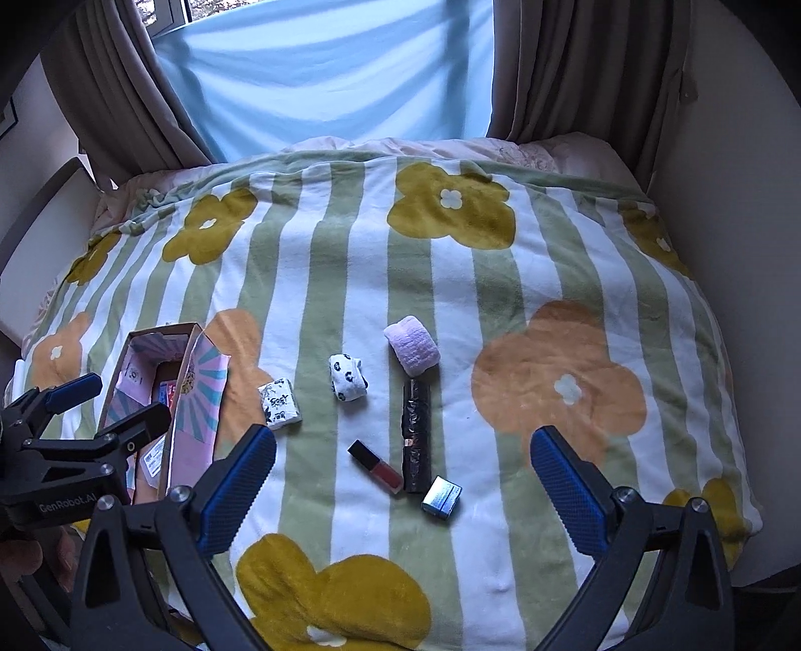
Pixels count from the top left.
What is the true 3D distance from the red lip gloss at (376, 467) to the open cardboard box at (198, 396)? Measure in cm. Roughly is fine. 26 centimeters
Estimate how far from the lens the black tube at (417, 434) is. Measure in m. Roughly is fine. 0.37 meters
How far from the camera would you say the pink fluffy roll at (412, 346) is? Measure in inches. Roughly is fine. 16 inches
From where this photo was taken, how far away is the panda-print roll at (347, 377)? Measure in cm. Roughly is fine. 39 centimeters
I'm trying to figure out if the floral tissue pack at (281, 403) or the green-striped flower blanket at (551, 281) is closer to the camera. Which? the floral tissue pack
